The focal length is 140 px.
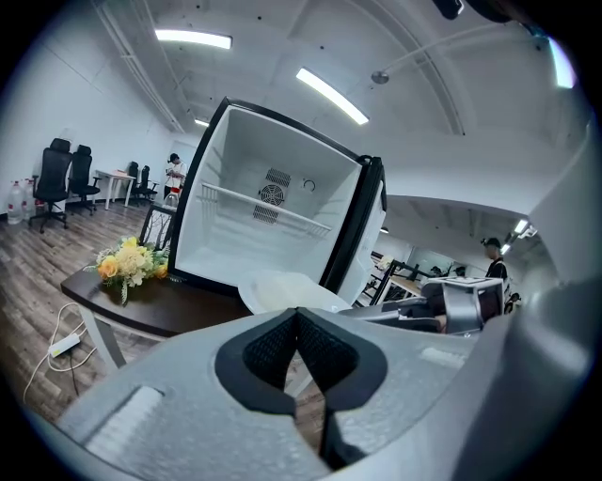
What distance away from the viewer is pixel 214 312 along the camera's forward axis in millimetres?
274

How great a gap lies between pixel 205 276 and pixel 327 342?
1.144ft

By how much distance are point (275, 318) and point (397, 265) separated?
2676 millimetres

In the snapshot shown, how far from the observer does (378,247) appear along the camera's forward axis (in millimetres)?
5500

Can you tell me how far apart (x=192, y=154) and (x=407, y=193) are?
5.931 meters

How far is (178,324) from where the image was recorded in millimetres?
198

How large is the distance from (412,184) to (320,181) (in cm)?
256.6

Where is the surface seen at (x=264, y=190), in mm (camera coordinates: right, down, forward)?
(-125, -178, 496)

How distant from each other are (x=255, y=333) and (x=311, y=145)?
15.85 inches

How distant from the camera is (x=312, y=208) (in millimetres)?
554

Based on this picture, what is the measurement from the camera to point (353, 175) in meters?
0.369

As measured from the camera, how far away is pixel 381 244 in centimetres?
547.7

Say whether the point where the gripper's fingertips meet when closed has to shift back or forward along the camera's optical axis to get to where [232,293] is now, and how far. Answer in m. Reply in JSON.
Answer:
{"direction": "forward", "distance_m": 0.230}

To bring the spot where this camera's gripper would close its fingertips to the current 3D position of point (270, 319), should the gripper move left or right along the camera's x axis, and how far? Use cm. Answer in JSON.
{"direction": "left", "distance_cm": 2.7}

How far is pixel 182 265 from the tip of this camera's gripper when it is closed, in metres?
0.352

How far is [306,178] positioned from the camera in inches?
20.92

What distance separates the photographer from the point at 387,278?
2.126 m

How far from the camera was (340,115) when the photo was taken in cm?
236.5

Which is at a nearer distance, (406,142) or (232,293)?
(232,293)

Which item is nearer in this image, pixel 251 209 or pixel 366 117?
pixel 251 209

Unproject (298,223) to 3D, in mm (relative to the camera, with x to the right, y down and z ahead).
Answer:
(-2, -62, 560)

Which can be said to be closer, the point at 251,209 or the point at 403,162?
the point at 251,209

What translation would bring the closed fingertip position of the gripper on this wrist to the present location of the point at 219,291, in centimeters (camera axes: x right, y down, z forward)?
(-21.6, 8.6, 22.1)

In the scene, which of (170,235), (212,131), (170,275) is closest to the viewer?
(212,131)

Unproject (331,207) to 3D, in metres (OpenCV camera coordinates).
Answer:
(0.103, -0.100, 0.435)

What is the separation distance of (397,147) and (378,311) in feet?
11.735

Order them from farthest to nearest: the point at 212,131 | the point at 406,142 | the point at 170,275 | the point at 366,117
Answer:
1. the point at 406,142
2. the point at 366,117
3. the point at 170,275
4. the point at 212,131
